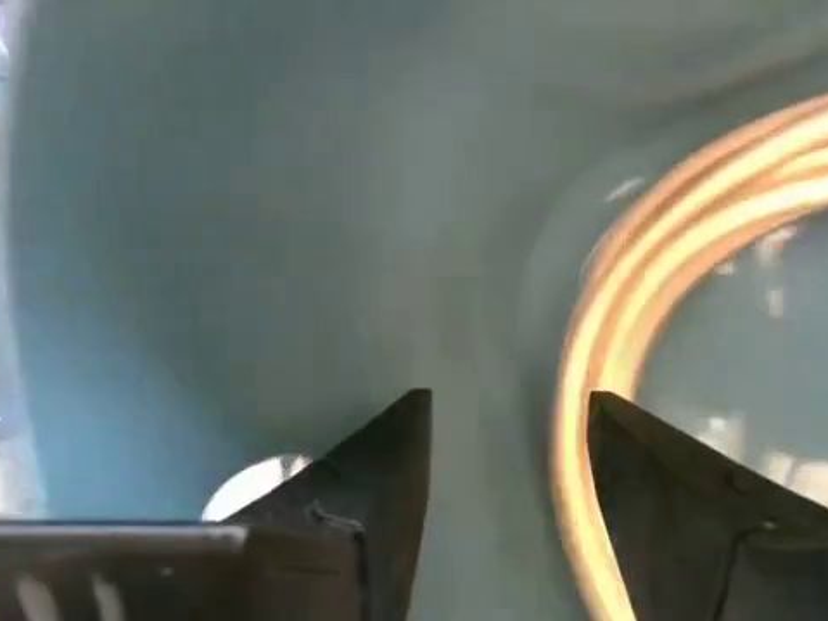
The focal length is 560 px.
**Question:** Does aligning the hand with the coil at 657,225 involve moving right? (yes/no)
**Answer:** yes

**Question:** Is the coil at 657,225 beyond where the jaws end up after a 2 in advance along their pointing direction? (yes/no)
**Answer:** no

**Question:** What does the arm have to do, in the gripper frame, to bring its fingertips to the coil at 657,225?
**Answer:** right 1.3 in / up 1.3 in / forward 0.9 in

